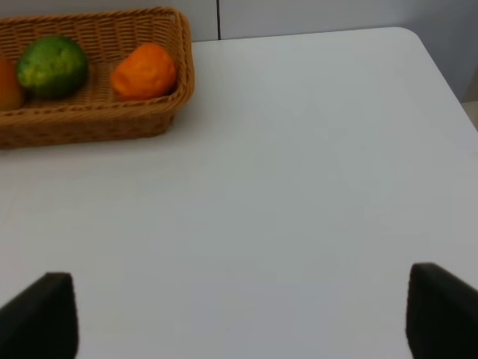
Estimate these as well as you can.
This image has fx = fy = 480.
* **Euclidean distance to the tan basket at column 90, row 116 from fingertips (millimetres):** 401
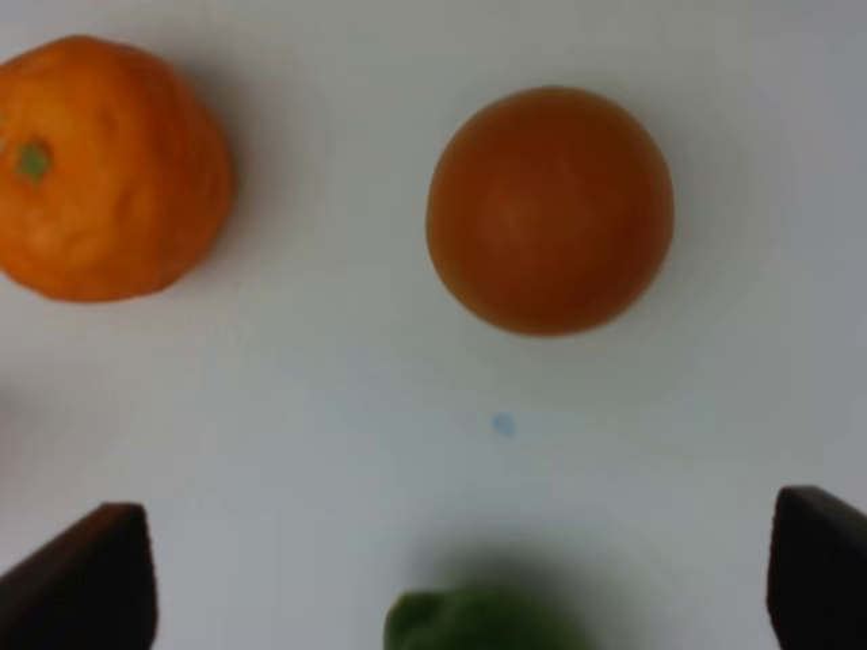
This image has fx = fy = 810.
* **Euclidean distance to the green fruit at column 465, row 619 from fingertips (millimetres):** 111
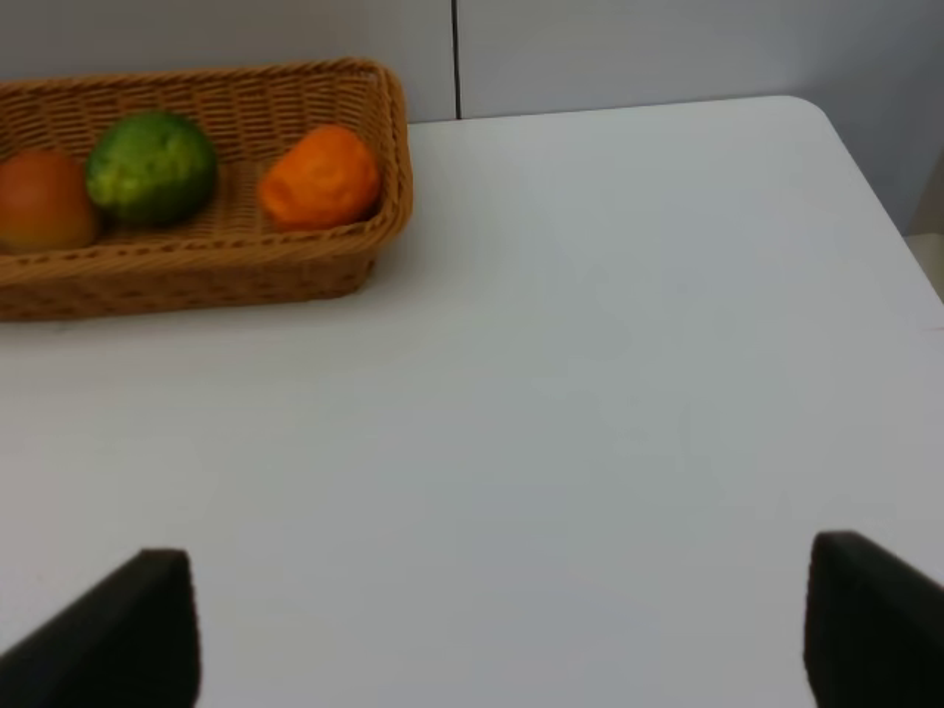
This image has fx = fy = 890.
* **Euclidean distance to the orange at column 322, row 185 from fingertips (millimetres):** 426
